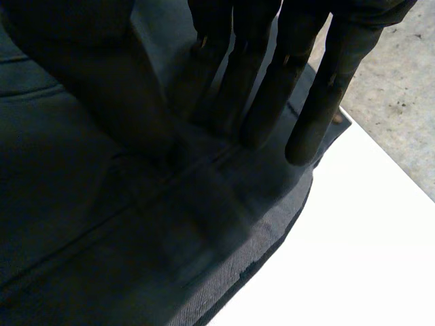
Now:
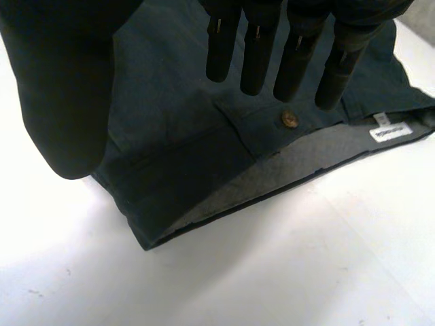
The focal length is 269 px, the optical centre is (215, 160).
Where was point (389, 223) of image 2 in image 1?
out of view
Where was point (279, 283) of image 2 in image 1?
out of view
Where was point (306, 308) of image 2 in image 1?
out of view
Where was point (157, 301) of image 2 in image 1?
out of view
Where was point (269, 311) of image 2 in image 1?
out of view
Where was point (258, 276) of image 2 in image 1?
out of view
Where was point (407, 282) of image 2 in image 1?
out of view
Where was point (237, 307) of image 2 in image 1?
out of view
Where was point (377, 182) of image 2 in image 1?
out of view
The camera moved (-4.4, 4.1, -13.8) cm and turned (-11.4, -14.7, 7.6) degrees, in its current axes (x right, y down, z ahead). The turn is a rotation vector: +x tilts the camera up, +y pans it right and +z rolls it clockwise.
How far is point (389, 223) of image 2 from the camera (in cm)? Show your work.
Match in image 1: out of view, so can't triangulate
Estimated depth ≈ 23.5 cm
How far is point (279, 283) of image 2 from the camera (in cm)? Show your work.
Match in image 1: out of view, so can't triangulate
Estimated depth ≈ 17.7 cm
